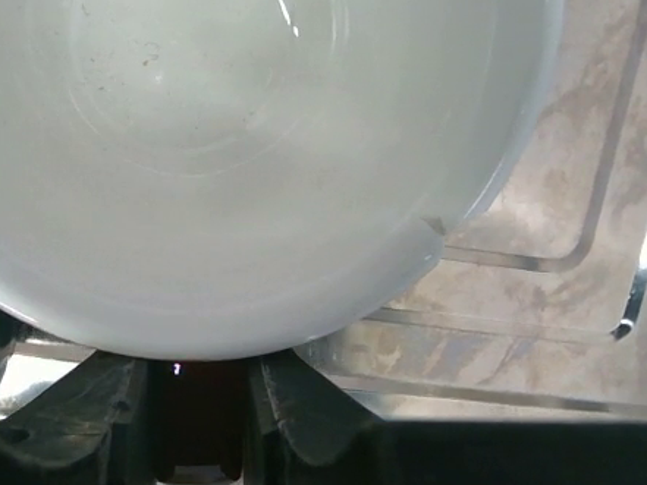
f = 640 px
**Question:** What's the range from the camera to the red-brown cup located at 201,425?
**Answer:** 11.2 centimeters

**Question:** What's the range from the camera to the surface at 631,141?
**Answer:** 20.3 centimeters

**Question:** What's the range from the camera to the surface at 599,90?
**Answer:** 19.7 centimeters

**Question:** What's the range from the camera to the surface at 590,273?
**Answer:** 21.0 centimeters

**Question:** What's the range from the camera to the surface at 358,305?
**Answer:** 10.7 centimeters

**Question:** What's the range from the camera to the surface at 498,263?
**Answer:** 20.2 centimeters

